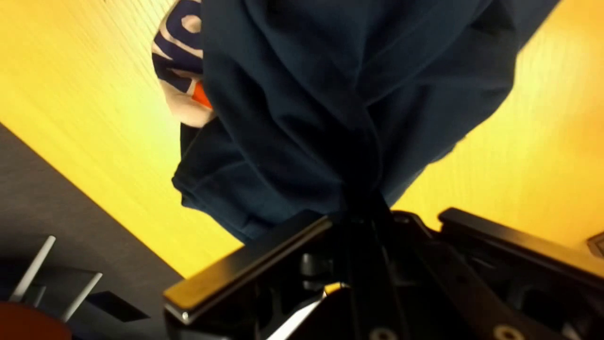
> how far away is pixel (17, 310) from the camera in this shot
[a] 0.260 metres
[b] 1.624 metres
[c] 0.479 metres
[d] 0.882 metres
b
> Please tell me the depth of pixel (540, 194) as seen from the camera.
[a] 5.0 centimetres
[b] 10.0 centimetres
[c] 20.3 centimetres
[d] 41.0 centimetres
d
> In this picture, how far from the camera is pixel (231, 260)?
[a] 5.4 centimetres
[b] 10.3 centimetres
b
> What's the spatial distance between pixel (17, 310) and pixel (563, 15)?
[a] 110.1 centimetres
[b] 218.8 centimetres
b
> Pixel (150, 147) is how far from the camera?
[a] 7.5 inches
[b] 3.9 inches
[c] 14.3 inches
c
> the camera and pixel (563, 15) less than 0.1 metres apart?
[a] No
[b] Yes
a
